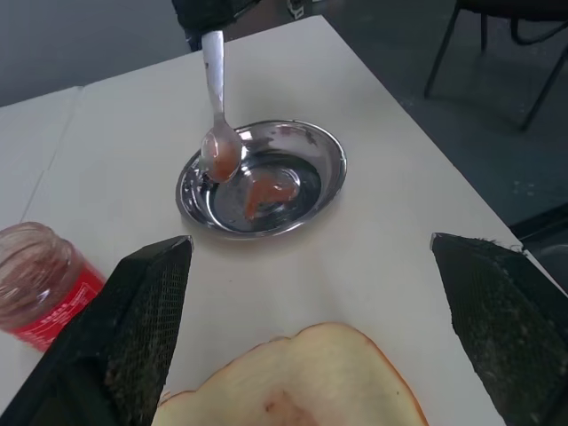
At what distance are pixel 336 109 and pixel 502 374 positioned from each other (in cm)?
32.3

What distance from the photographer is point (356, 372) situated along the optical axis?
7.01 inches

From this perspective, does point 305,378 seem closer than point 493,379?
No

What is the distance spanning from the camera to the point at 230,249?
0.26 m

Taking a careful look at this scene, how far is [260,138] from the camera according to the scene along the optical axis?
31.8 centimetres

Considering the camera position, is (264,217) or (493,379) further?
(264,217)

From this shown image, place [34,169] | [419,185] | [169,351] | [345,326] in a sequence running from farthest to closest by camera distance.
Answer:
[34,169] > [419,185] > [345,326] > [169,351]

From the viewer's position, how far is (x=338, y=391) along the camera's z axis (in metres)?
0.17

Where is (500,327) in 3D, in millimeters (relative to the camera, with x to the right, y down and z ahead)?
(44, 23, 71)

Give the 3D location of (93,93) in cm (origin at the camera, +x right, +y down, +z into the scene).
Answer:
(-28.7, -18.3, 52.0)

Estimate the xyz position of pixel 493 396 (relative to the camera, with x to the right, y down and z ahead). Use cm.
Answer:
(4.5, 3.9, 7.4)

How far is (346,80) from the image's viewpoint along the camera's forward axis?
401mm

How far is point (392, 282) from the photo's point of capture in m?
0.22

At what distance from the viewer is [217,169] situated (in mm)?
251

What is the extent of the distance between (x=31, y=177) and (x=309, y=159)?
32.0 cm

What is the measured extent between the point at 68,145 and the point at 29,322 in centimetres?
30.6

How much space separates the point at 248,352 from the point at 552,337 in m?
0.16

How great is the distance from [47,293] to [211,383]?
10.1cm

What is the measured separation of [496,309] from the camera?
7.2 centimetres

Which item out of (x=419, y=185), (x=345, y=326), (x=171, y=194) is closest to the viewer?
(x=345, y=326)

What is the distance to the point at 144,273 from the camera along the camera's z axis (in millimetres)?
71

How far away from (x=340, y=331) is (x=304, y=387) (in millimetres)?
35
